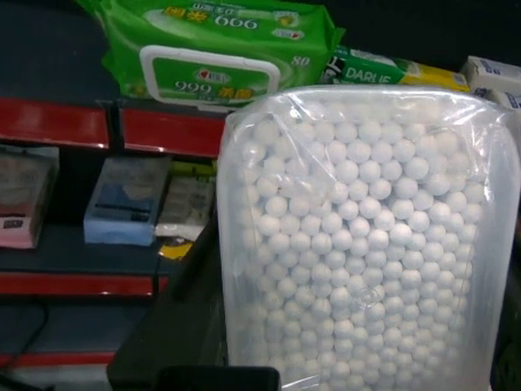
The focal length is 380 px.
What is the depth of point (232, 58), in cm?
31.4
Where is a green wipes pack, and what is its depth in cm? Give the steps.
Position in the image: (205, 52)
Edge pixels: (109, 53), (331, 53)
Apparent size = 331 − 109 = 222 px
Real size ≈ 18.5 cm
Distance from the camera = focal length × real size ÷ apparent size = 380 × 18.5 ÷ 222 = 31.7 cm
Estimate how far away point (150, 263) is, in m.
0.696
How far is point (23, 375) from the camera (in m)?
0.918
